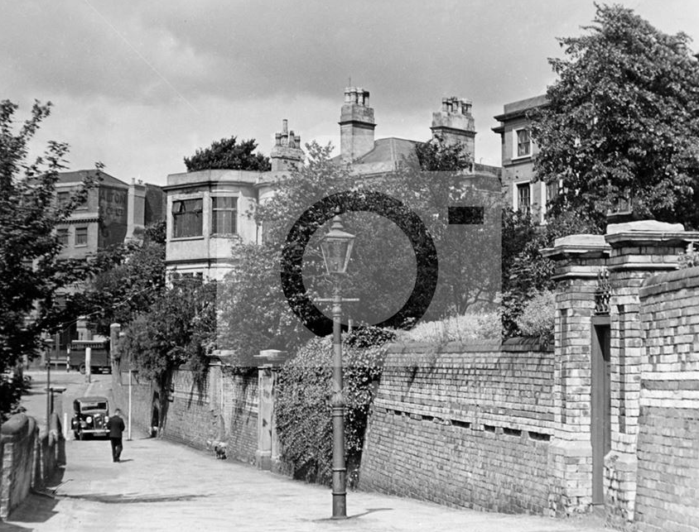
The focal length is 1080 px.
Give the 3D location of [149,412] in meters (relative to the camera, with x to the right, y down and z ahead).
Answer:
(-9.45, 6.93, 51.04)

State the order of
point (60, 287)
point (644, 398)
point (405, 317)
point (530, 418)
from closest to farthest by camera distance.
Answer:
point (644, 398) < point (530, 418) < point (60, 287) < point (405, 317)

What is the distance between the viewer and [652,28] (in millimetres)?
30176

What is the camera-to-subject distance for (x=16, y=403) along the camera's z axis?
19006 mm

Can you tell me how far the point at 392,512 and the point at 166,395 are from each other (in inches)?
1198

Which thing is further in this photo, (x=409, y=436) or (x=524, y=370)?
(x=409, y=436)

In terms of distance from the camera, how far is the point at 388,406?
22769 millimetres

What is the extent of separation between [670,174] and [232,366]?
50.3 ft

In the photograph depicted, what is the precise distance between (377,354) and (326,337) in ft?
10.5

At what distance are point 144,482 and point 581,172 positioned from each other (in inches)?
580

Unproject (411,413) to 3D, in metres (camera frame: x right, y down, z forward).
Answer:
(1.22, 2.92, 21.34)

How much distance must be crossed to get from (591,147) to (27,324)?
16958mm

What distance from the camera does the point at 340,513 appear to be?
53.3 ft

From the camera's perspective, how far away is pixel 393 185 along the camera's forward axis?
95.1ft

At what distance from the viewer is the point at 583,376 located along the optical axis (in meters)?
14.5

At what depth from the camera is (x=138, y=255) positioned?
70.3m

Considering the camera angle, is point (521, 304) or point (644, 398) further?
point (521, 304)

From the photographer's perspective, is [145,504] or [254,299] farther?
[254,299]

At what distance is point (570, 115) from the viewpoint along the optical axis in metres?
30.0

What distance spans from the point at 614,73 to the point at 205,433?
19.9 meters

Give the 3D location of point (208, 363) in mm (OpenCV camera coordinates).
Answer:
(-5215, 3610, 39868)

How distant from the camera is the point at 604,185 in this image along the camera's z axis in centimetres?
3009

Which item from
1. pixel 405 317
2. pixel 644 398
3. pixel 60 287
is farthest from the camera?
pixel 405 317
